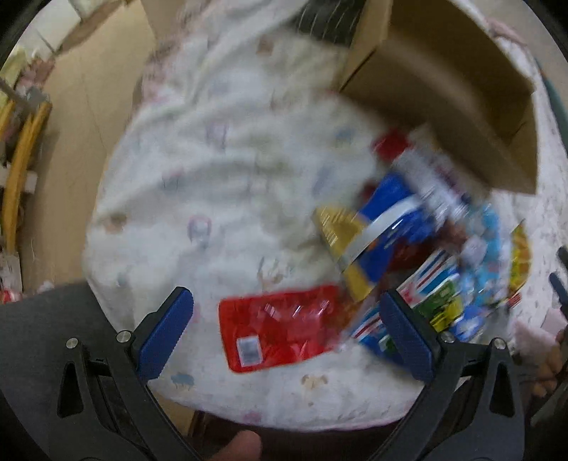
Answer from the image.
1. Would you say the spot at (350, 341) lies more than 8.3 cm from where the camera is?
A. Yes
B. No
A.
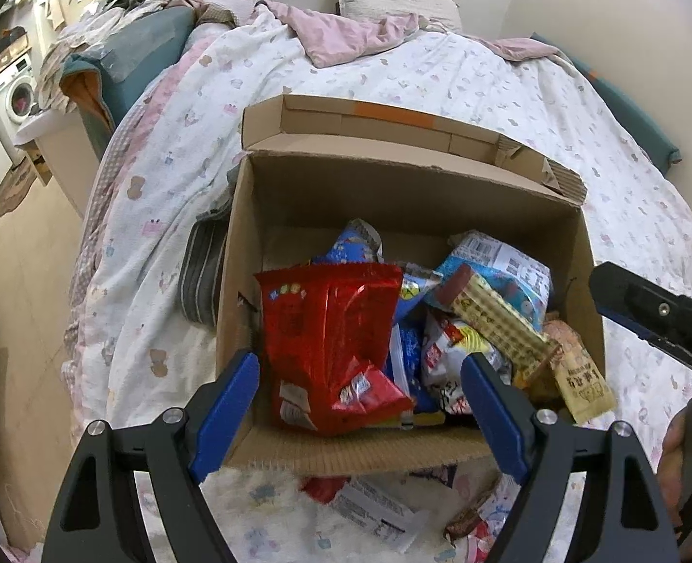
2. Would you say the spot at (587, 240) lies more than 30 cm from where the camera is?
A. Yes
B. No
B.
